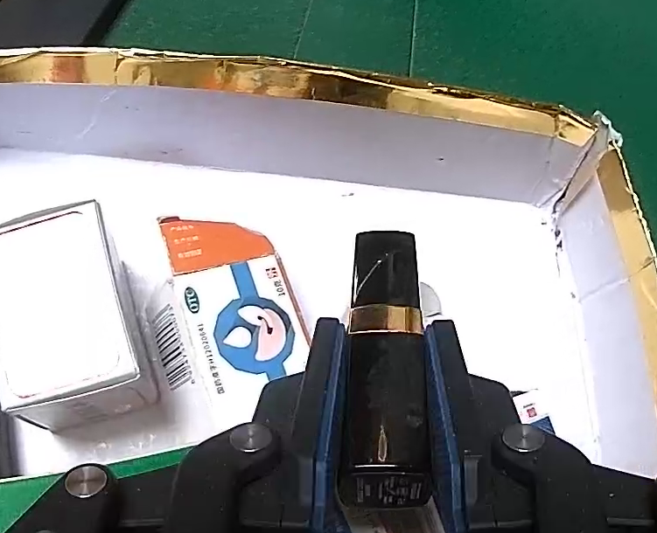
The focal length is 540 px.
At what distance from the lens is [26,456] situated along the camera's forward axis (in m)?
0.123

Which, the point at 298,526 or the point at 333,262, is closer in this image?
the point at 298,526

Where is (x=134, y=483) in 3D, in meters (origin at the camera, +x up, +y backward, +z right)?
(-0.033, -0.074, -0.030)

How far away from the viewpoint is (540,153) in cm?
17.0

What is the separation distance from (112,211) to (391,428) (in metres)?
0.113

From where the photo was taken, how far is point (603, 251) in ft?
0.537

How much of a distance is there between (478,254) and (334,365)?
94mm

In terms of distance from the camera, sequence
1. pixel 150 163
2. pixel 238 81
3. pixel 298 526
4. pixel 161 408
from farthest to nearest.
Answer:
pixel 150 163 > pixel 238 81 > pixel 161 408 > pixel 298 526

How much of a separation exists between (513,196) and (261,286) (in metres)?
0.100

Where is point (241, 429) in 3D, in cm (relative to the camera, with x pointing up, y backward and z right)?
(-2.6, -8.2, -1.4)

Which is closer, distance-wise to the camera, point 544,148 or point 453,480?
point 453,480

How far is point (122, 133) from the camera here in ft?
0.528

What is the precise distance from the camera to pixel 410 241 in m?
0.134

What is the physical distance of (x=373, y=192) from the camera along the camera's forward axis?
182mm

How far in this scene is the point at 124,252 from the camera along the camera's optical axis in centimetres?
15.9

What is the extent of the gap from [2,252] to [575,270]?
18.0 centimetres

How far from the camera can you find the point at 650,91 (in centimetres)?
23.8

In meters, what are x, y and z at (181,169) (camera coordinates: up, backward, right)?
(0.031, -0.173, -0.049)

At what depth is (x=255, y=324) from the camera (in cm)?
13.6

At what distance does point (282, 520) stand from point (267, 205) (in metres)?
0.119

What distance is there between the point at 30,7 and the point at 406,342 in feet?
0.745

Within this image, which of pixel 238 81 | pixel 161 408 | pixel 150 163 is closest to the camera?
pixel 161 408

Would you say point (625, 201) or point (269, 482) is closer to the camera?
point (269, 482)
